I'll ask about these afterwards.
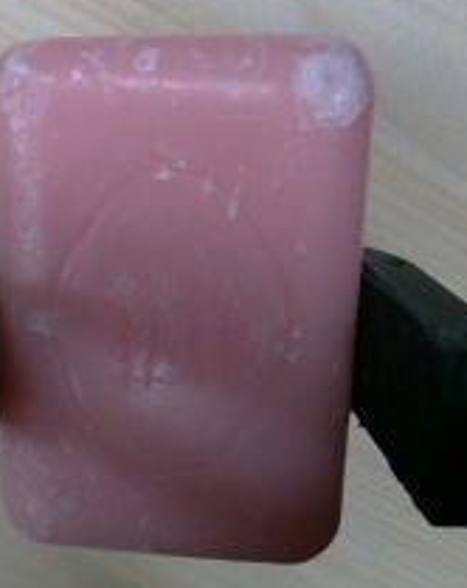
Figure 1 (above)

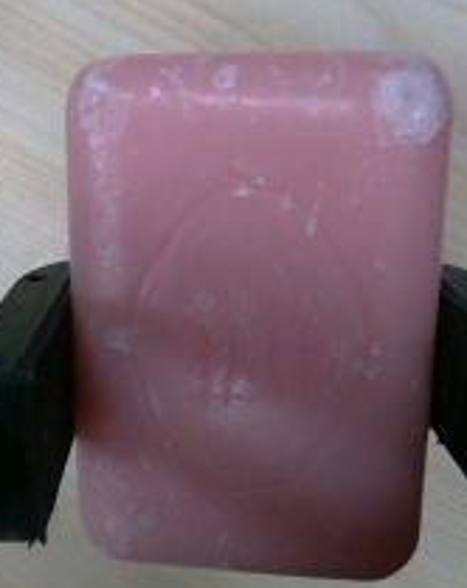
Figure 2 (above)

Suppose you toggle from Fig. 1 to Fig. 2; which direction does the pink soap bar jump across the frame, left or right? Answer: Right
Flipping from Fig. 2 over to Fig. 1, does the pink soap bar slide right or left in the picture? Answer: Left
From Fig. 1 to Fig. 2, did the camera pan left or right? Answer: Left
